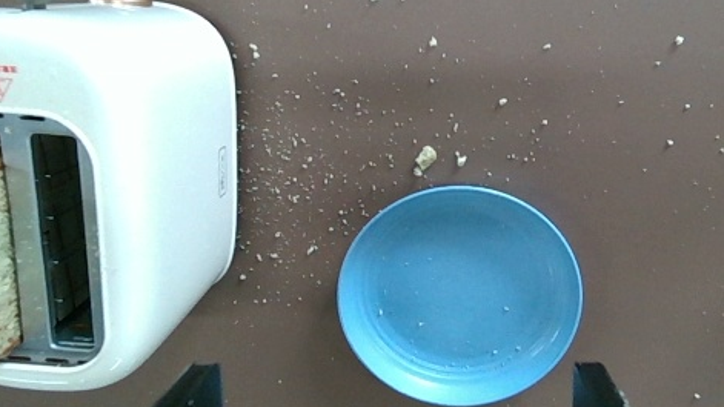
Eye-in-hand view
you're the gripper. is the toaster seen at x=102, y=97 less than 10 centimetres from your fingertips?
Answer:
No
What is the current distance between the fingertips and the blue plate seen at x=460, y=286? A rough figure will do.
Answer:
Roughly 34 centimetres
